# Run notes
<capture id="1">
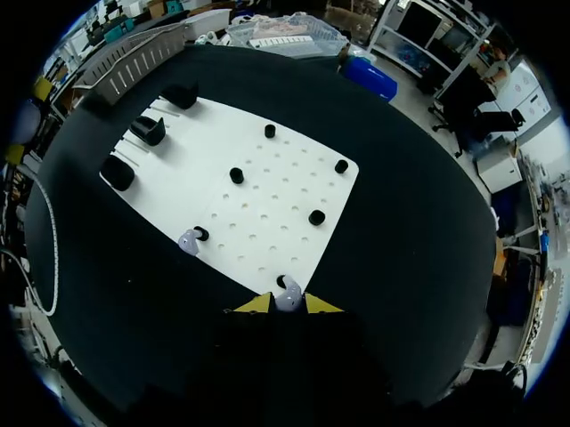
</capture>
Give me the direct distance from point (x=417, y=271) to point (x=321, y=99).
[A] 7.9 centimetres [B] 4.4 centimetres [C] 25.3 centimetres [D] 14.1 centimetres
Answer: C
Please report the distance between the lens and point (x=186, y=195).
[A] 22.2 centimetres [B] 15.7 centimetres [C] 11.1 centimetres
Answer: B
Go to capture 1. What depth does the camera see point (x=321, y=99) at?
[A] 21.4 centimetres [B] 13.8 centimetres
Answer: A
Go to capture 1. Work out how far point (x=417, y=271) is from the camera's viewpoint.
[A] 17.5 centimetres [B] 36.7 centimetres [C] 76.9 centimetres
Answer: A
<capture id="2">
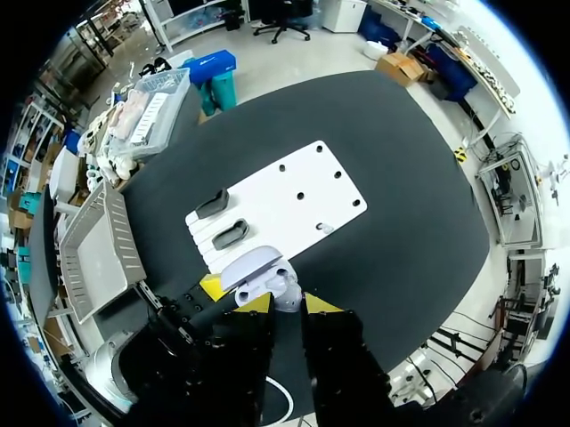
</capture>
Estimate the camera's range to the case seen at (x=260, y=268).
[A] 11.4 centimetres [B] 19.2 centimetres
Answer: A
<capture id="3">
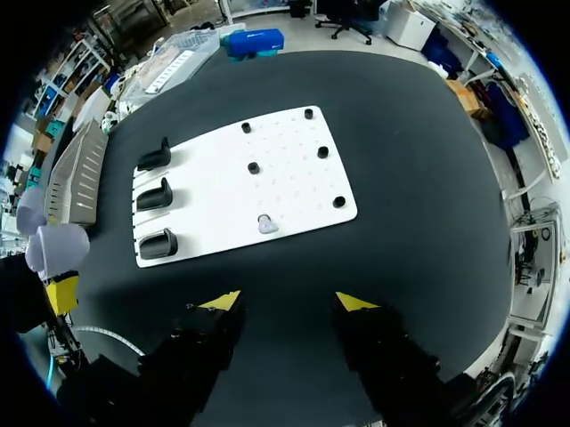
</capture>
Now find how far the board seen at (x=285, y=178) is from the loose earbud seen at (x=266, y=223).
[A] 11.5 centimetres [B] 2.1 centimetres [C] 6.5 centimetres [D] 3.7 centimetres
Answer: C
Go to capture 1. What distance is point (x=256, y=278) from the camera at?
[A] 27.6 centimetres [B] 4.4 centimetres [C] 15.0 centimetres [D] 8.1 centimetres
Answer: C
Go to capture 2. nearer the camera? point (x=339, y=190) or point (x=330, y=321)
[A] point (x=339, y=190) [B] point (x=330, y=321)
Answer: B
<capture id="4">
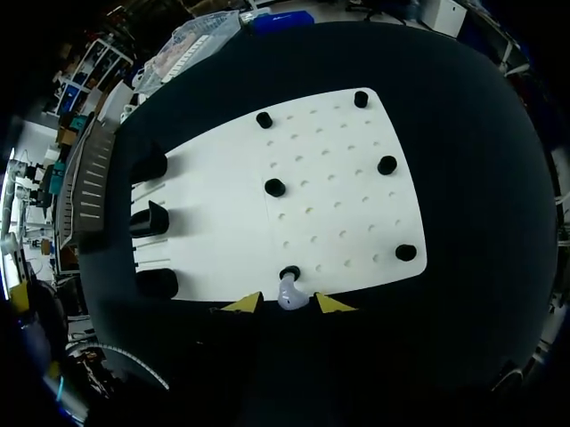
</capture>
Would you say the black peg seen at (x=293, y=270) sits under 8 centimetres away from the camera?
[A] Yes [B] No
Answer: B
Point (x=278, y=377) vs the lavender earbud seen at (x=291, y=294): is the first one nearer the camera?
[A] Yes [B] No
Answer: B
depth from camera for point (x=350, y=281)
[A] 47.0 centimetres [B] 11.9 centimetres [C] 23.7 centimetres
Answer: B
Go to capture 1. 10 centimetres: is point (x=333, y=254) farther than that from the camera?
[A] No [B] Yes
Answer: B
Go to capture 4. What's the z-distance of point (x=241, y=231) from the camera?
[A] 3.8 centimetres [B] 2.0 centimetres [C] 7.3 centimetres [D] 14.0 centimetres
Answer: D
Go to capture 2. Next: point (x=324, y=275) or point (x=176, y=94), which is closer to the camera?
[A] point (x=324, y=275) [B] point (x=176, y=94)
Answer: A
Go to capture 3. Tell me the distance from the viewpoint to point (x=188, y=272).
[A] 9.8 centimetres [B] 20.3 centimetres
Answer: B
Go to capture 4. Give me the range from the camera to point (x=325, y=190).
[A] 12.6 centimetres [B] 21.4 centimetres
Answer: A
